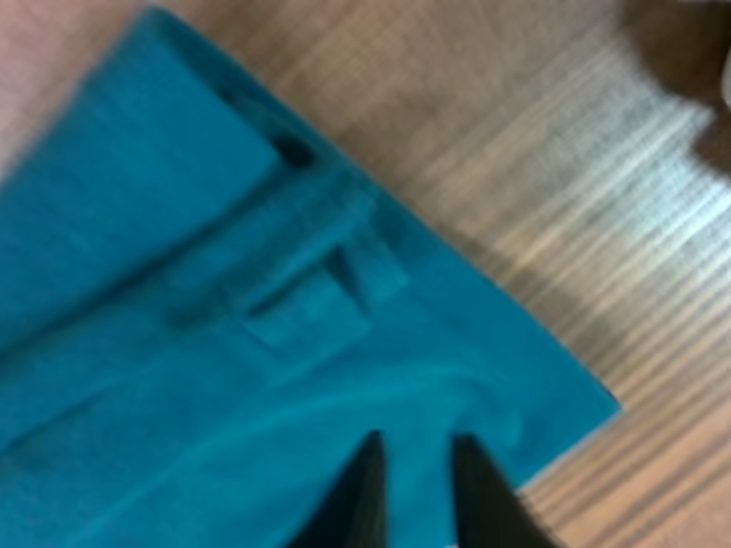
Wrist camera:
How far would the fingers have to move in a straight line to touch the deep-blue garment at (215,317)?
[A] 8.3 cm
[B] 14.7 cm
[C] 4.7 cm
A
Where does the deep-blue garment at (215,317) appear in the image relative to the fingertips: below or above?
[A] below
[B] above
B
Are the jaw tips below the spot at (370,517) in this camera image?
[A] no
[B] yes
A
